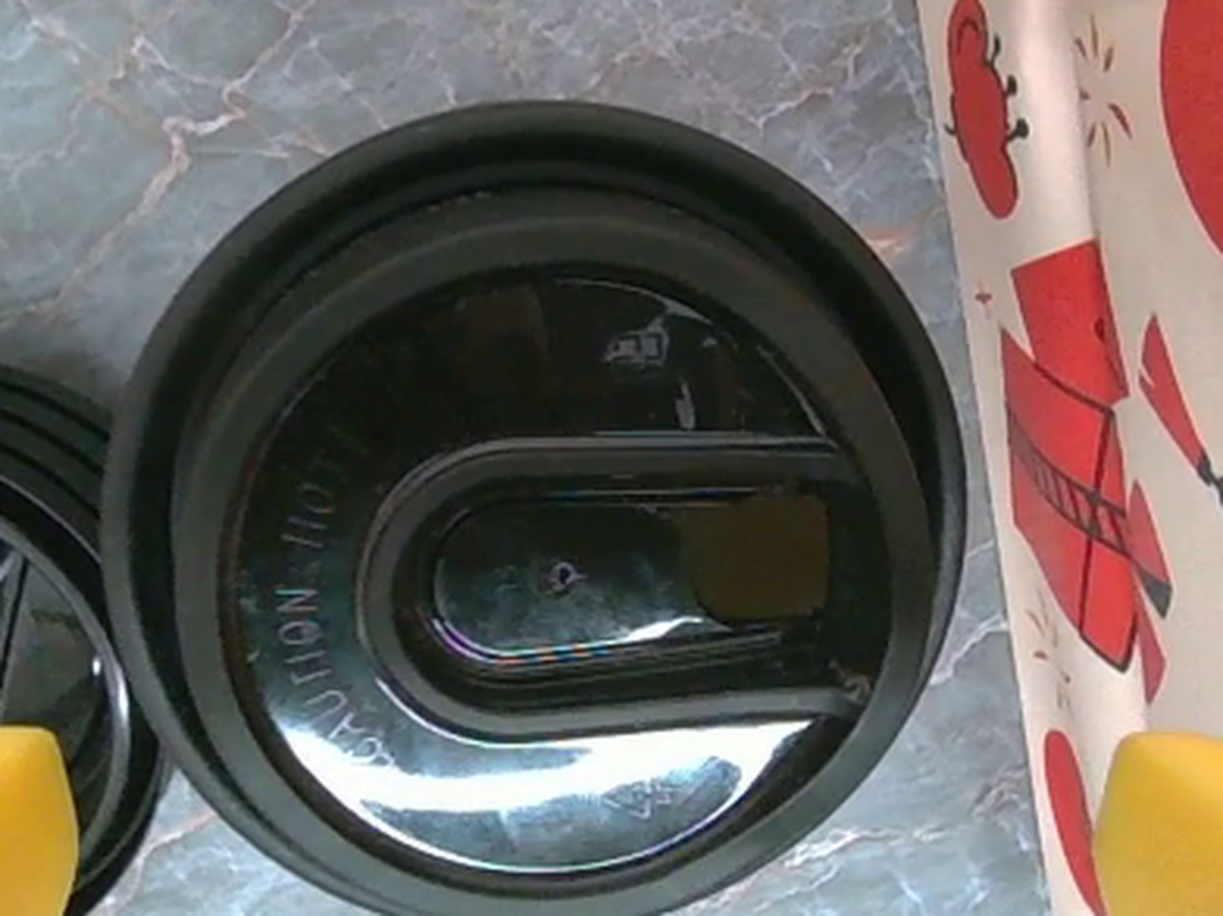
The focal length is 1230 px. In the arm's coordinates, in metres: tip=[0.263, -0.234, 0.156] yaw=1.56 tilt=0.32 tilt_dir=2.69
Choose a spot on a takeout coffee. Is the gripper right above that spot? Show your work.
Takeout coffee: pixel (533, 595)
Spot straight below the gripper: (547, 652)
Offset right in the picture ~ -0.002 m
Offset up in the picture ~ 0.005 m
Picture right, in the arm's axes = (cos(yaw), sin(yaw)) = (cos(1.56), sin(1.56)) = (0.011, 1.000)
Picture up, in the arm's axes = (-sin(yaw), cos(yaw)) = (-1.000, 0.011)
Move = offset right * picture right + offset up * picture up = -0.002 * (0.011, 1.000) + 0.005 * (-1.000, 0.011) = (-0.005, -0.002) m
Target = tip + move = (0.263, -0.234) + (-0.005, -0.002) = (0.258, -0.236) m
Length of the move = sqrt((-0.005)**2 + (-0.002)**2) = 0.005 m
Lined up (within 0.02 m)? 0.005 < 0.02, so yes
